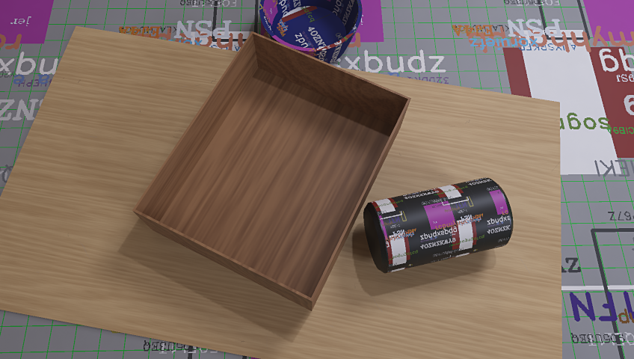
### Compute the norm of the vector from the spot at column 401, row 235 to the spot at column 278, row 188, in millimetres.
143 mm.

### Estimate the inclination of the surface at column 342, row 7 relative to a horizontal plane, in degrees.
76°.

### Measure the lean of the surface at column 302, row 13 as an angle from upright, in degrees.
90°.

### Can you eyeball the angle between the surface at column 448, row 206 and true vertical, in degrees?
81°.

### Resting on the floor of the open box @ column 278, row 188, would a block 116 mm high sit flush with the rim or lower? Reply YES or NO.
NO.

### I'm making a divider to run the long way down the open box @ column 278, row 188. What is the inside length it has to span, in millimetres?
210 mm.

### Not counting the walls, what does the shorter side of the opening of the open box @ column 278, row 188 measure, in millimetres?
171 mm.

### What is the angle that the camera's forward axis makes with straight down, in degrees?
22°.

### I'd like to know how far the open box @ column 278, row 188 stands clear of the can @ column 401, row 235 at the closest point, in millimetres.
4 mm.

